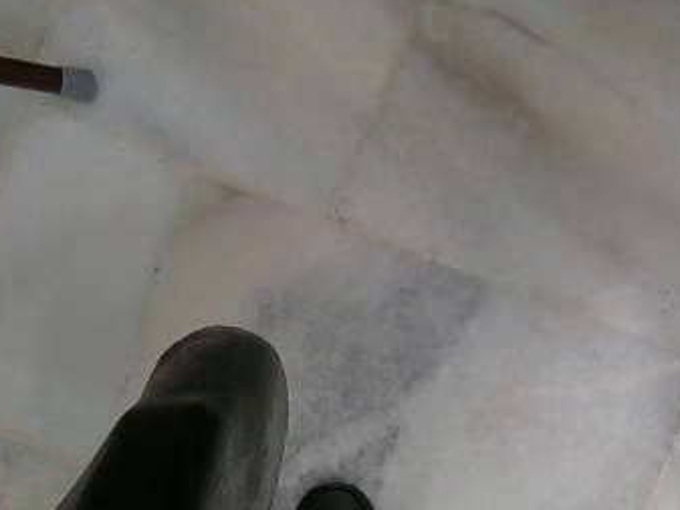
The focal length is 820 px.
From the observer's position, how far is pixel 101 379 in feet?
2.18

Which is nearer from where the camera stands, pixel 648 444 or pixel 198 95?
pixel 648 444

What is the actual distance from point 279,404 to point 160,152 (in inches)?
23.97

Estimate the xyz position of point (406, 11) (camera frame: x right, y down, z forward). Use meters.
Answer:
(0.056, -0.201, 0.682)

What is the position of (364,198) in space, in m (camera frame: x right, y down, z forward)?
(0.021, -0.046, 0.664)

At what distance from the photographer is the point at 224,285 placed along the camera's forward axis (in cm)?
66.5

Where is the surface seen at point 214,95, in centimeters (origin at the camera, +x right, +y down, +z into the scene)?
(-10.1, -13.1, 68.8)

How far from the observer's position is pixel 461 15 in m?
0.68

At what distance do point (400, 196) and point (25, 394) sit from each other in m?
0.34

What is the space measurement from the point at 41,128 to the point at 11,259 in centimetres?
11.1

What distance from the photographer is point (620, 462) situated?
615 millimetres

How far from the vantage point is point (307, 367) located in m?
0.65

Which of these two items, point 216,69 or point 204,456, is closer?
point 204,456

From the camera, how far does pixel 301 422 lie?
2.111ft

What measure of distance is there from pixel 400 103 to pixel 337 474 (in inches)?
11.95

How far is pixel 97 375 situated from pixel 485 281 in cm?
32.0

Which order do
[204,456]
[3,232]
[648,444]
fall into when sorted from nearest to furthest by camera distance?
[204,456] < [648,444] < [3,232]

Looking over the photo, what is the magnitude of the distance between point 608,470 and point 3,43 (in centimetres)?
60.6

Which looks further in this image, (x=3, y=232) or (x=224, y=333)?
(x=3, y=232)

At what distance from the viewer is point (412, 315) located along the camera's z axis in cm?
64.7

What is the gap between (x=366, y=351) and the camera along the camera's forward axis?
64.6 centimetres

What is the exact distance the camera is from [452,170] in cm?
66.1

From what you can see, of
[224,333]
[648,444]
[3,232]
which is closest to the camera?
[224,333]
